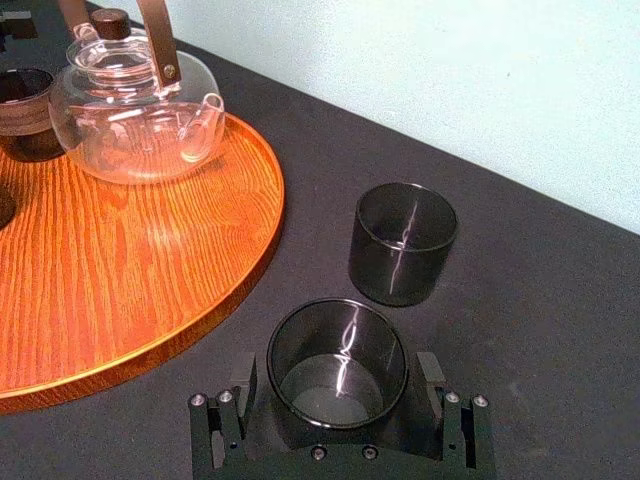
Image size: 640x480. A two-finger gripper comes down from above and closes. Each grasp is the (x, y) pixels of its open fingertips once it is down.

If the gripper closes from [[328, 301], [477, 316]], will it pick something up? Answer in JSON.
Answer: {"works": false, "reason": "misses"}

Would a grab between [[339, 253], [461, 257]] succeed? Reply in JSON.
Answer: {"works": true}

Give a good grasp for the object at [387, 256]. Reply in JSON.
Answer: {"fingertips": [[338, 228], [463, 260]]}

